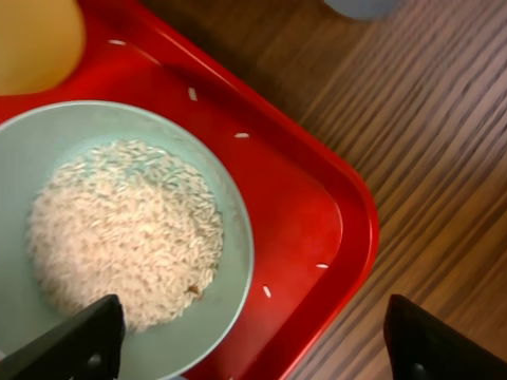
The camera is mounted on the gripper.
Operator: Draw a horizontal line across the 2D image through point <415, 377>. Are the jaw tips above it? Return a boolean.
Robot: True.
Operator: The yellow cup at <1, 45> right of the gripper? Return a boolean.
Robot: False
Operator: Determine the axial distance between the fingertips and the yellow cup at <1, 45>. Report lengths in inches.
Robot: Around 1.5 in forward.
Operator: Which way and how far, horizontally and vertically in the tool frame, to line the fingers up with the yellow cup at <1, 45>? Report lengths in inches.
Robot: You'd move 2.9 in left and 2.6 in up.
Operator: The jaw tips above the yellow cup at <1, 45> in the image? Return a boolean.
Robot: False.
